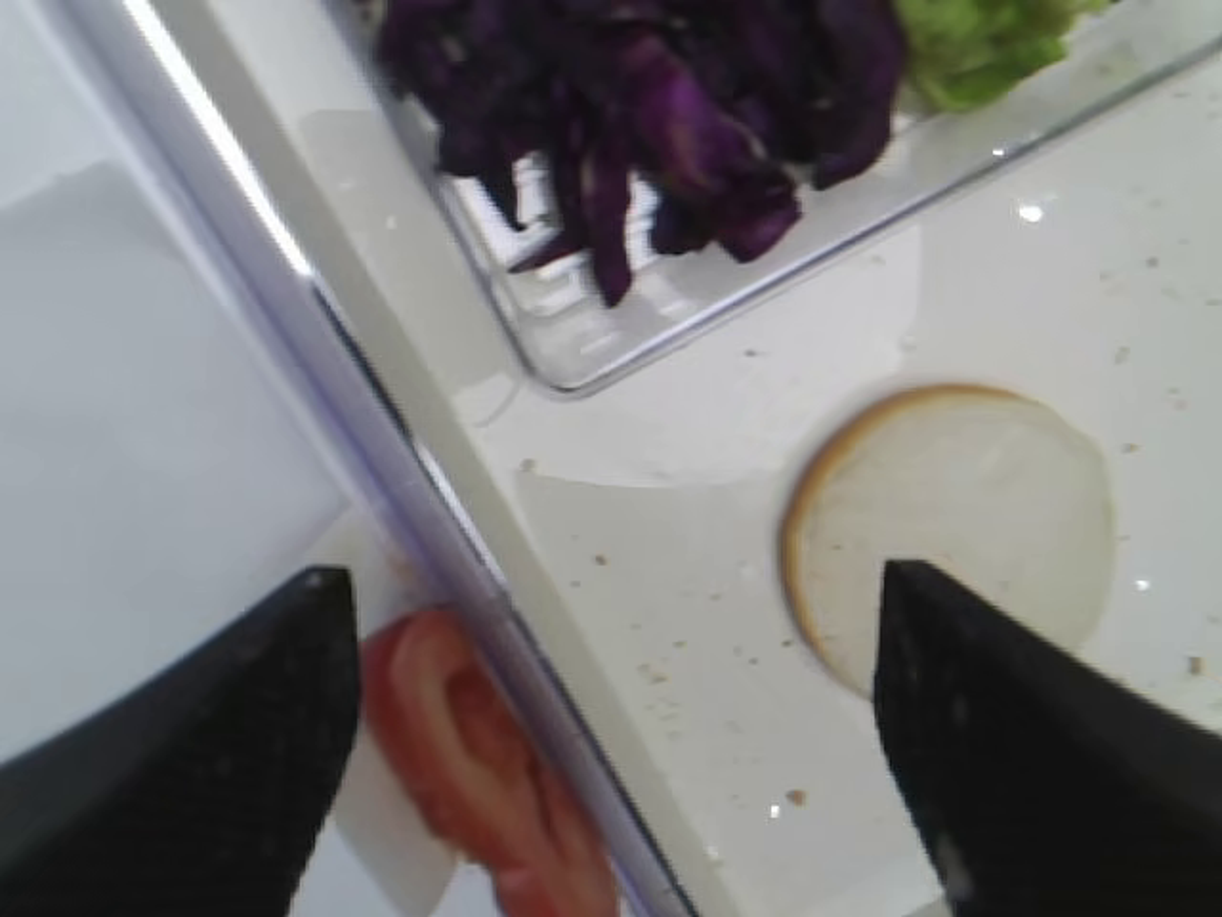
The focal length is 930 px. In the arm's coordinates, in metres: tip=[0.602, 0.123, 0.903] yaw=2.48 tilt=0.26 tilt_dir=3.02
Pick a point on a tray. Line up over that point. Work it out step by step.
Tray: pixel (579, 344)
Spot straight below the gripper: (508, 418)
Gap right in the picture ≈ 0.018 m
Gap up in the picture ≈ 0.018 m
Picture right, in the arm's axes = (cos(yaw), sin(yaw)) = (cos(2.48), sin(2.48)) = (-0.789, 0.614)
Picture up, in the arm's axes = (-sin(yaw), cos(yaw)) = (-0.614, -0.789)
Move = gap right × picture right + gap up × picture up = 0.018 × (-0.789, 0.614) + 0.018 × (-0.614, -0.789) = (-0.025, -0.003) m
New position = tip + move = (0.602, 0.123) + (-0.025, -0.003) = (0.577, 0.120) m
Distance to move = √((-0.025)² + (-0.003)²) = 0.025 m
Lined up before the move (within 0.02 m)? 0.025 ≥ 0.02, so no
